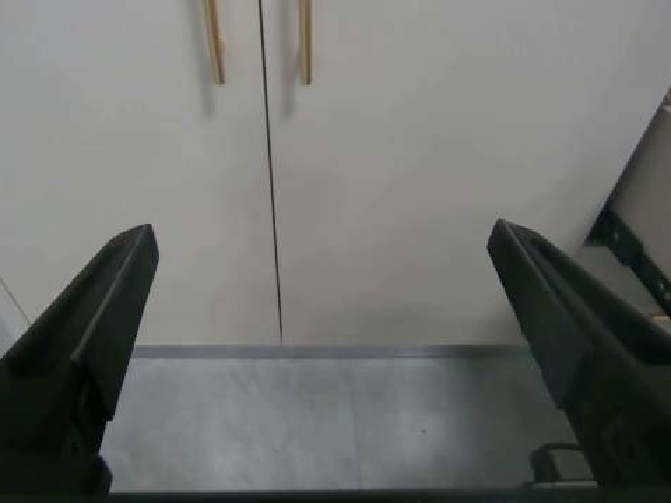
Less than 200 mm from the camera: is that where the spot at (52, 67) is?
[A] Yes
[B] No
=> B
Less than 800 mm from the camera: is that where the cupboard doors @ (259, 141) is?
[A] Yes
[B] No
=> A
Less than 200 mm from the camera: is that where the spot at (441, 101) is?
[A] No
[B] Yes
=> A
